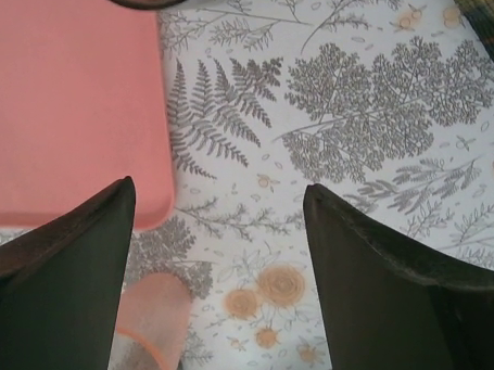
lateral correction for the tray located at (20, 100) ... left
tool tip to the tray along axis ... 183 mm
